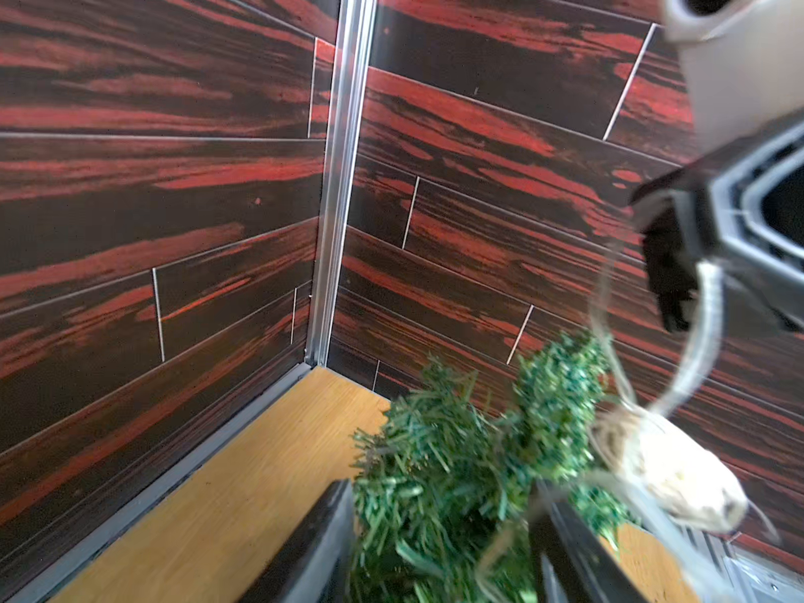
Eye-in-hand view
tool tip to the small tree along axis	0.06 m
